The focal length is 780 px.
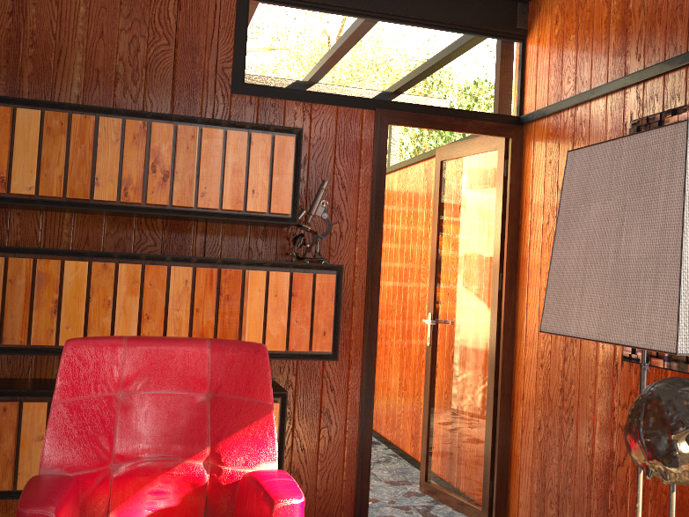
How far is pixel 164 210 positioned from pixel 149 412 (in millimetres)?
995

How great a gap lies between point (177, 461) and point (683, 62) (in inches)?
81.1

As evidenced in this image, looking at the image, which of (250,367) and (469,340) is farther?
(469,340)

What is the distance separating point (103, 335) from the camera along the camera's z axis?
293 centimetres

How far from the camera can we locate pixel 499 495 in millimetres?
3668

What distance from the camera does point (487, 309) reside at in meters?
3.85

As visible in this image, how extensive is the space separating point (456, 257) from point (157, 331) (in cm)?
175

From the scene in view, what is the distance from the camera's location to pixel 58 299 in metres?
2.92

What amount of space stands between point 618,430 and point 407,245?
258 cm

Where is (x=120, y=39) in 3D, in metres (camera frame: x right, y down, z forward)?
(-0.93, -0.91, 3.26)

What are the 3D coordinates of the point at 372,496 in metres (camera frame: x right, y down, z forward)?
(0.15, 1.26, 4.17)

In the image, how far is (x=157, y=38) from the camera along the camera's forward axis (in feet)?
10.8

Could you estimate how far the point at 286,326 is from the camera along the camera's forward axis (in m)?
3.11

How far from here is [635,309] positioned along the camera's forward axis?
37.4 inches

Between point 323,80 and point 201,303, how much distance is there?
3.85 feet

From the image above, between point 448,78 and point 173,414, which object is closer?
point 173,414

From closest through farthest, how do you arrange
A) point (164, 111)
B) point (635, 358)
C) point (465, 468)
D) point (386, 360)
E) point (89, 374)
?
point (89, 374), point (635, 358), point (164, 111), point (465, 468), point (386, 360)

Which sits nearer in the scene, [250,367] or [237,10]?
[250,367]

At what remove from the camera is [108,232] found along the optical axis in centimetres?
324

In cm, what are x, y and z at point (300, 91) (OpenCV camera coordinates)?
(-20, -74, 346)

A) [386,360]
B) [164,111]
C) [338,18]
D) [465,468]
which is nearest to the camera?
[164,111]

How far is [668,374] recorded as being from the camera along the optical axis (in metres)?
2.60

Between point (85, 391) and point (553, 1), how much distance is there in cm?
263
